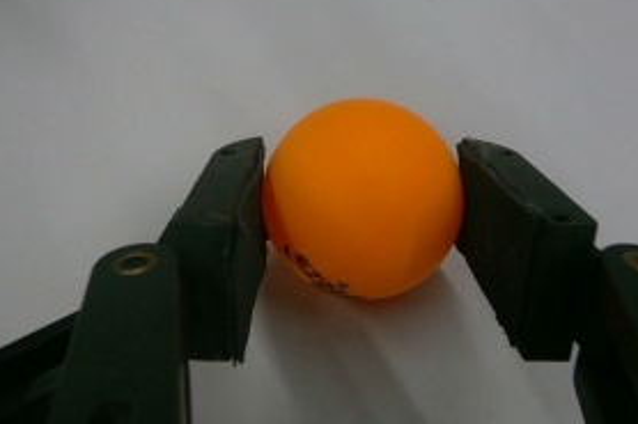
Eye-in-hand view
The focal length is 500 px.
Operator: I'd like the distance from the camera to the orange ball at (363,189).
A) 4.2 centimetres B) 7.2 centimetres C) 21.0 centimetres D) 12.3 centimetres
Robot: B)
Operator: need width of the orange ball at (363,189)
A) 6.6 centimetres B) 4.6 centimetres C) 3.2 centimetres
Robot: C)
